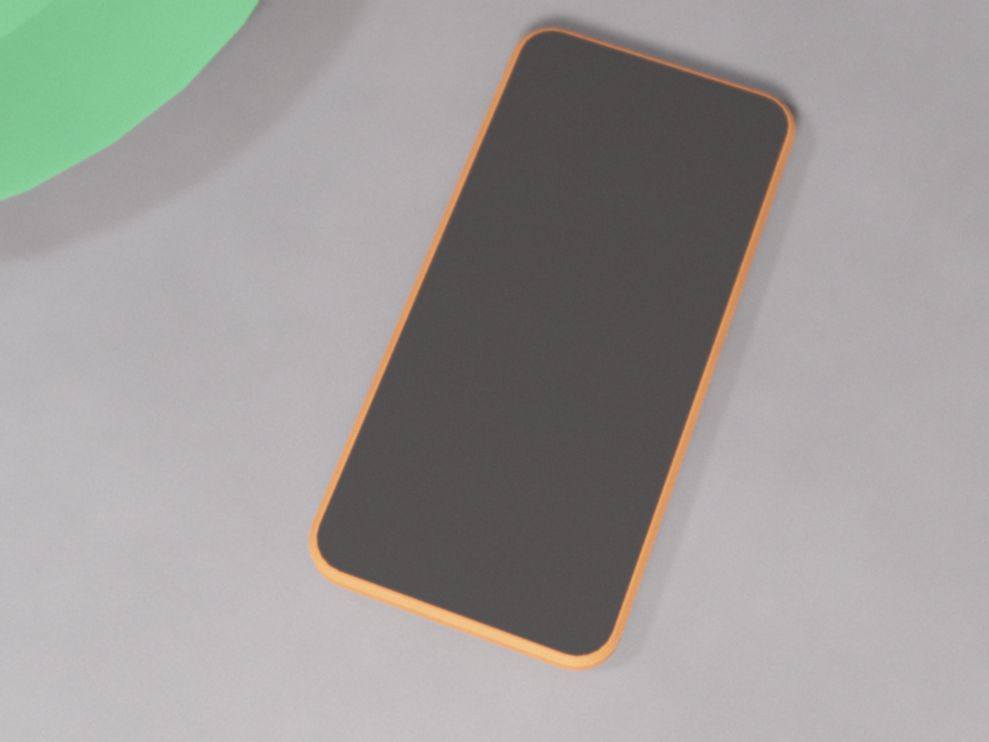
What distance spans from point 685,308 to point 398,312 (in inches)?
2.77

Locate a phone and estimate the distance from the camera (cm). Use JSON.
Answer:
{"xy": [555, 350], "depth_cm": 40.4}

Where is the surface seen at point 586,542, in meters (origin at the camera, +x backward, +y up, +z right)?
(-0.386, -0.039, 0.021)

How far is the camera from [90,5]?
440 mm

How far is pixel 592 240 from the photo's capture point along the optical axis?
1.359 feet

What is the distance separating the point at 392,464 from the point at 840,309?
0.386 feet

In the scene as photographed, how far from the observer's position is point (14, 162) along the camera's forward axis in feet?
1.342

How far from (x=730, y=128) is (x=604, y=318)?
2.42 inches

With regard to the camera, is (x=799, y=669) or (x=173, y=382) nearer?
(x=799, y=669)

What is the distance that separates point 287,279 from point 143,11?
8.1cm

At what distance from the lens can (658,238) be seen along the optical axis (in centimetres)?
41.4

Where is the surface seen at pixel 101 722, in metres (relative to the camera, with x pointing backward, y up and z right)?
(-0.380, -0.079, -0.089)

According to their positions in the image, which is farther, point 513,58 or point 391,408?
point 513,58

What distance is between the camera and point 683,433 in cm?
39.6

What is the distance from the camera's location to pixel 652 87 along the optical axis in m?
0.430

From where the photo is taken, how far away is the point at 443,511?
0.389 meters

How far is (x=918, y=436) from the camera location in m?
0.404
